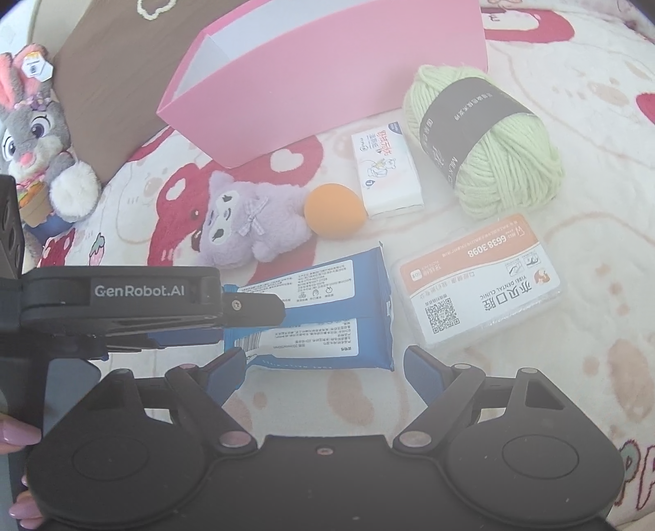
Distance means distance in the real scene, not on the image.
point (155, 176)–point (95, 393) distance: 42.3 centimeters.
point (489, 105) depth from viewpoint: 12.7 centimeters.
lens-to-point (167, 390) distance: 8.0 centimeters.
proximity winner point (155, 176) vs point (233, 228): Point (233, 228).
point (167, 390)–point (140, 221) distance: 37.9 centimeters.
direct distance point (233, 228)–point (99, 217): 43.8 centimeters.
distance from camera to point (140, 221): 37.0 centimeters.
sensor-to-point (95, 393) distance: 6.7 centimeters.
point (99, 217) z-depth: 46.0 centimeters.
